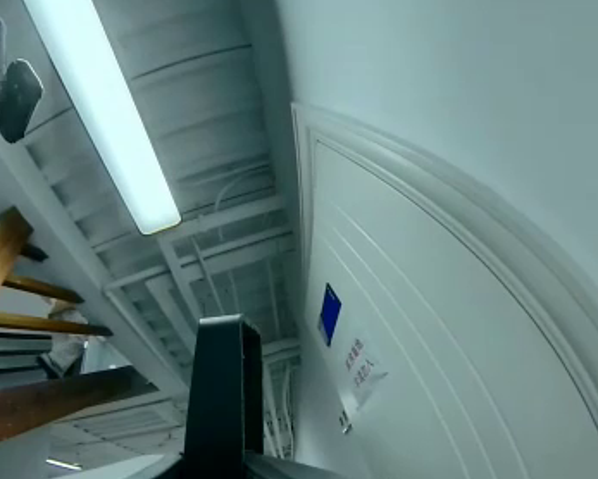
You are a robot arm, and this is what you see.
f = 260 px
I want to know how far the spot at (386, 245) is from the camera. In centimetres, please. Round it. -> 68 centimetres.
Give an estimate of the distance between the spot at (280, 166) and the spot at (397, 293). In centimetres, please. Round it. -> 95 centimetres.
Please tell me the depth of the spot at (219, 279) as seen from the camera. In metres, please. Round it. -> 1.66 metres.
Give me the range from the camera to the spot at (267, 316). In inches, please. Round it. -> 87 inches.
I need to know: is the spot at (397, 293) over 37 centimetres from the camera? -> Yep.
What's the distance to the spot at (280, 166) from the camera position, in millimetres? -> 1397 millimetres.
